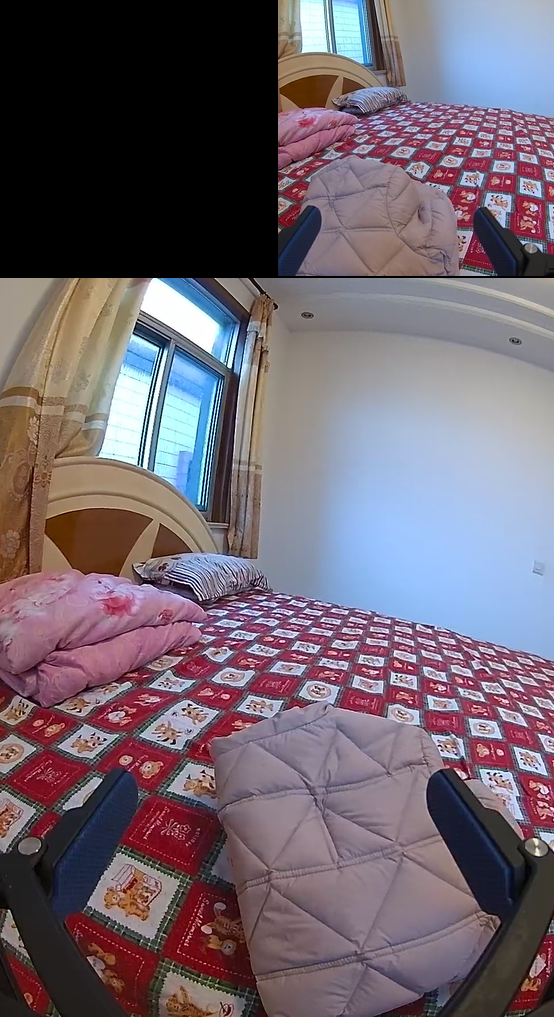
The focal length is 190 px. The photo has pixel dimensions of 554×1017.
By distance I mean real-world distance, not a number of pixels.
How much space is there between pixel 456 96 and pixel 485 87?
0.36 meters

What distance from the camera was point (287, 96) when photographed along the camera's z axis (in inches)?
40.14

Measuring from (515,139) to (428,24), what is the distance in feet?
5.71

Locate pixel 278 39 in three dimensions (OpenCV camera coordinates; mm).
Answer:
(-829, -654, 842)

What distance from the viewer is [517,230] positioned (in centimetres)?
32.5

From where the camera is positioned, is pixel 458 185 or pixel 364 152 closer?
pixel 458 185

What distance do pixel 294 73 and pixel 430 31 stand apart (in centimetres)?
154.4

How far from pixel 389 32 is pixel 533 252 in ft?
6.87

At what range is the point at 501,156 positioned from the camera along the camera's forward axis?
0.64 m

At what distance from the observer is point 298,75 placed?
1068 millimetres

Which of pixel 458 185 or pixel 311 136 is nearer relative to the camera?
pixel 458 185

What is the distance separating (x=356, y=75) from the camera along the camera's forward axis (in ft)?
5.07

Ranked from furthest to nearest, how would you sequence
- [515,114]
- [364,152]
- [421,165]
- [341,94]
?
[341,94] → [515,114] → [364,152] → [421,165]

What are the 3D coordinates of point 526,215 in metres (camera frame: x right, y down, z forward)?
(0.261, 0.170, 0.363)

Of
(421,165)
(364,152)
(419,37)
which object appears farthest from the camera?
(419,37)

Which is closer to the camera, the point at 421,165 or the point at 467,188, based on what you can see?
the point at 467,188

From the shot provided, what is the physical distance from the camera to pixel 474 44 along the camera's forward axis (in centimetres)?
184.1

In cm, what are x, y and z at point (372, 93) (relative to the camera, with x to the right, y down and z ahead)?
(-32.3, -34.3, 138.7)

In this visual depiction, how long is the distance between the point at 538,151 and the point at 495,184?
1.101 ft

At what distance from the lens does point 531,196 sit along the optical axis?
1.390 feet

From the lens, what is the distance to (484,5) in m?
1.62

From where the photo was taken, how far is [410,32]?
201.7 cm

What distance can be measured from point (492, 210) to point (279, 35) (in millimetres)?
1388
